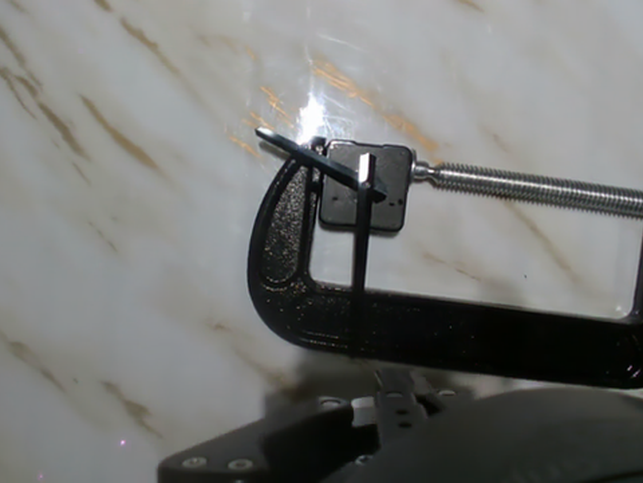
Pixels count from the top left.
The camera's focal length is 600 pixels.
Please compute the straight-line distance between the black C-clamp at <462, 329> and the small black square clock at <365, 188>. about 114 mm
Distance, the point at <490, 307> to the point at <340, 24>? about 214 mm
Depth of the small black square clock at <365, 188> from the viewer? about 383 mm
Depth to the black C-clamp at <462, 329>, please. about 404 mm
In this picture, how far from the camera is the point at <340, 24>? about 413 mm
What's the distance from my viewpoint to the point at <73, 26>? about 409 mm
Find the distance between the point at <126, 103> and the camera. about 411 mm
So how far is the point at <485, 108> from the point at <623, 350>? about 182 mm
